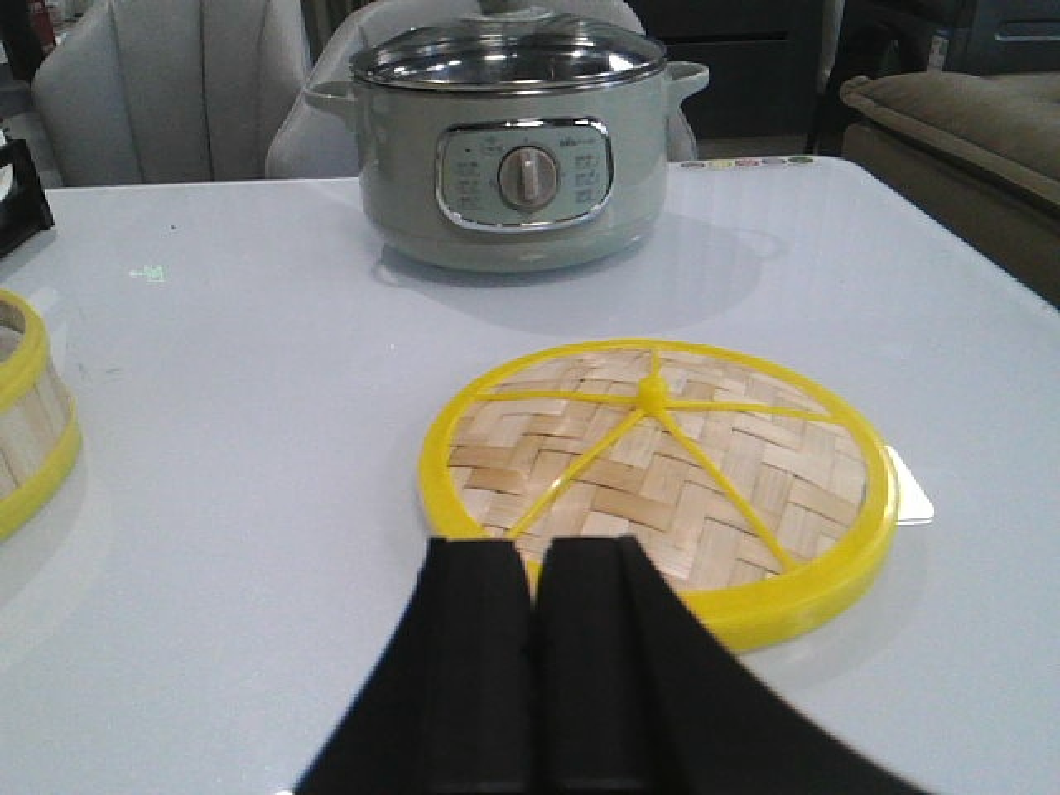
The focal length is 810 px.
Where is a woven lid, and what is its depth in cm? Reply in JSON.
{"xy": [749, 481], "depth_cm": 34.4}
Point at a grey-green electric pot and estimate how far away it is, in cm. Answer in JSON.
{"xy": [509, 131], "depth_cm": 53.0}
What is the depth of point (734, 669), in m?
0.084
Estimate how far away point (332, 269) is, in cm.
64.1
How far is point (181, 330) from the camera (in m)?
0.557
